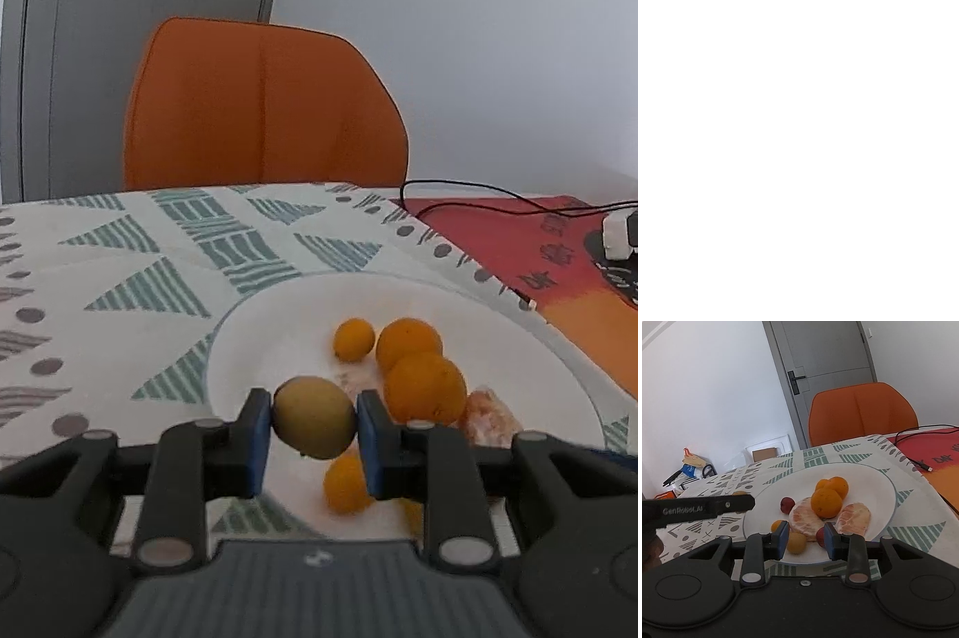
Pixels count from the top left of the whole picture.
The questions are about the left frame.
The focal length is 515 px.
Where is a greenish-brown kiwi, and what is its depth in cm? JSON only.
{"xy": [314, 415], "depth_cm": 13.2}
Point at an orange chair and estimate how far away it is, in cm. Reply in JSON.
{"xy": [264, 104], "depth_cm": 77.0}
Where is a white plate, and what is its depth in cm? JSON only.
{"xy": [523, 338], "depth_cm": 29.8}
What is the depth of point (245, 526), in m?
0.20
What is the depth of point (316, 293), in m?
0.31
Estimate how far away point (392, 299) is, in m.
0.32
